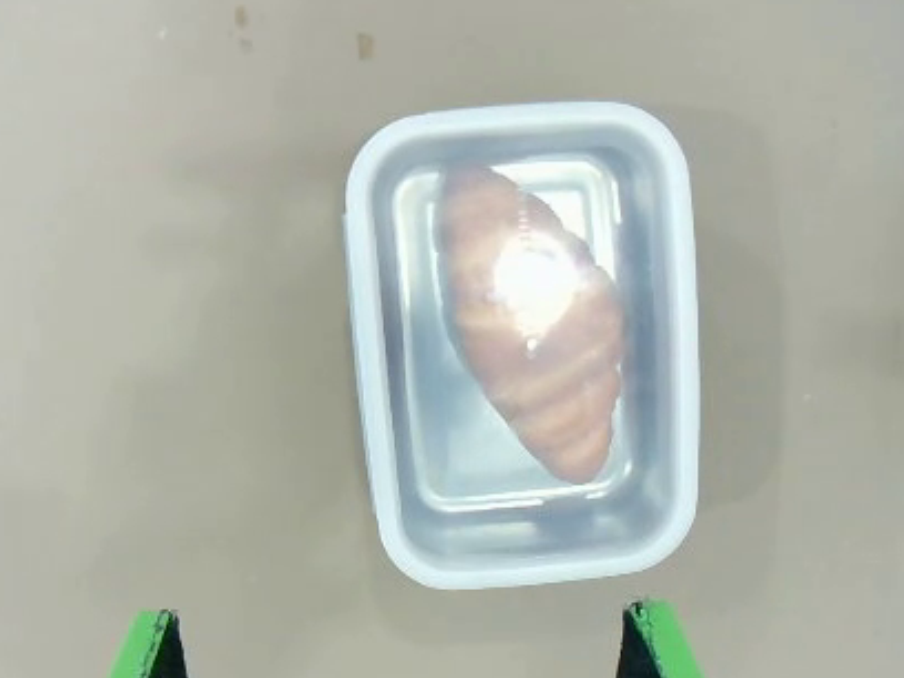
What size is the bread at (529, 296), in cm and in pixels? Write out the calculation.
True size ≈ 14.3 cm
Edges: (491, 171), (587, 482)
Apparent size = √((587 - 491)² + (482 - 171)²) = 325 px
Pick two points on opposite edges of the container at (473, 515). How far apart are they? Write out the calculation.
True size ≈ 14.1 cm
Edges: (354, 357), (697, 332)
Apparent size = √((697 - 354)² + (357 - 332)²) = 344 px
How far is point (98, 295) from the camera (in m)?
0.370
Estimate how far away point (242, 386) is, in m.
0.377
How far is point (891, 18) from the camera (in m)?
0.316
